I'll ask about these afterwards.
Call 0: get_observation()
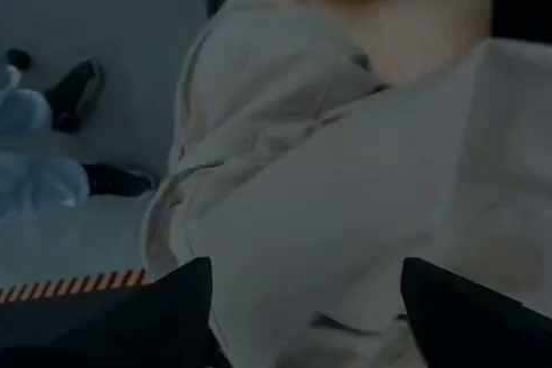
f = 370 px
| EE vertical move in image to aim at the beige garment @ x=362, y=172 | up |
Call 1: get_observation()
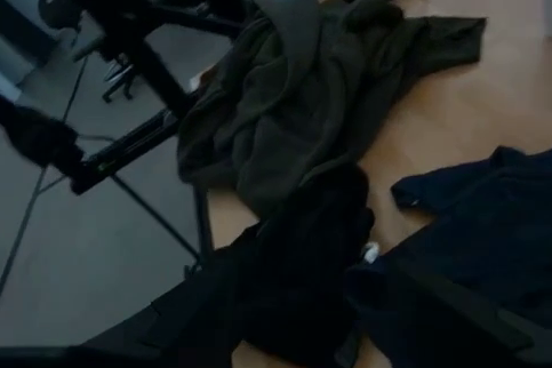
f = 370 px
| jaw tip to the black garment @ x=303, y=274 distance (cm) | 21 |
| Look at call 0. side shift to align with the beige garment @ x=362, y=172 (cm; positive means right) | +2 |
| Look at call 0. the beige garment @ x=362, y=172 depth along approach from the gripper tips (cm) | 3 |
